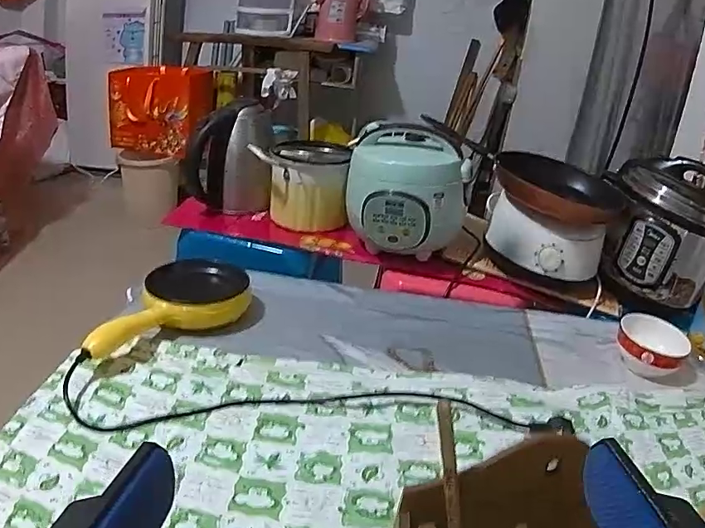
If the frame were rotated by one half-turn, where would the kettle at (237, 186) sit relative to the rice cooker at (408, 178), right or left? Right.
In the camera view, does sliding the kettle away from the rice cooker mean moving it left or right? Left.
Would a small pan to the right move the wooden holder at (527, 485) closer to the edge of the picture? No.
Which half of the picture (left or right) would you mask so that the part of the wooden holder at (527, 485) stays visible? Left.
